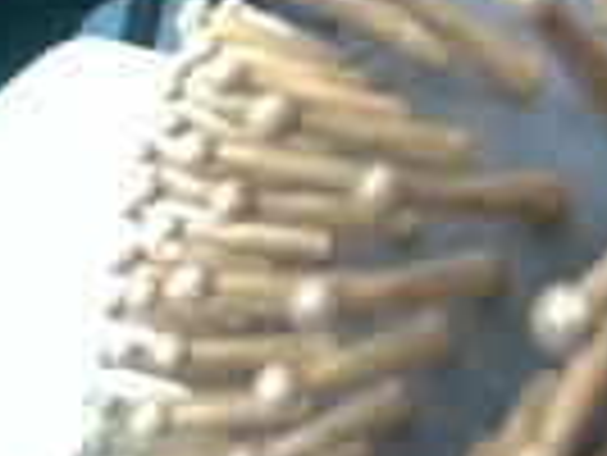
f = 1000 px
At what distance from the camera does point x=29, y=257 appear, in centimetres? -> 38.0 cm
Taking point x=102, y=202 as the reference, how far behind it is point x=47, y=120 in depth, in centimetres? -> 6.2 cm
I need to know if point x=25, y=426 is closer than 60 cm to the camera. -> yes
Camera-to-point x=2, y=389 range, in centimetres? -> 33.4 cm
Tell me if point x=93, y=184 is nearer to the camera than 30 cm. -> no
